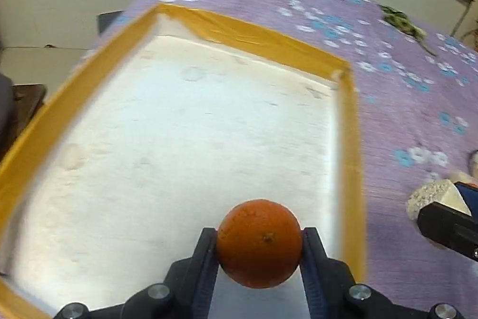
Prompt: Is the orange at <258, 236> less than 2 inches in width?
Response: Yep.

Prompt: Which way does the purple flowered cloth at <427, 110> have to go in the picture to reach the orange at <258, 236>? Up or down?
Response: Down.

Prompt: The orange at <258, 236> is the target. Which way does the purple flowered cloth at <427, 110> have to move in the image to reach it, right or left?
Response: Left.

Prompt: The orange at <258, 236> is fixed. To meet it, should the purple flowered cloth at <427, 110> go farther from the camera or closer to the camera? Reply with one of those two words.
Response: Closer.

